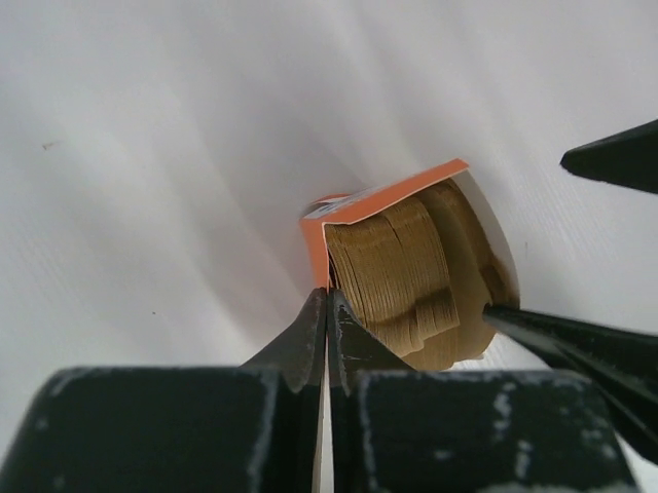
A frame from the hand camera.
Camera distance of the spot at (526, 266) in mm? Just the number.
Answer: 293
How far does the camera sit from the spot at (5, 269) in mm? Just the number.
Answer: 229
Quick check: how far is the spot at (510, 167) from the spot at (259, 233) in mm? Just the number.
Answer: 184
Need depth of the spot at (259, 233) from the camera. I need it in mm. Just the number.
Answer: 256
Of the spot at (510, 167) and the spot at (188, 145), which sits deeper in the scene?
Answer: spot at (510, 167)
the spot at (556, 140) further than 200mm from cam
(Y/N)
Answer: Y
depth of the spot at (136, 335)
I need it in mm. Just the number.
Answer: 244
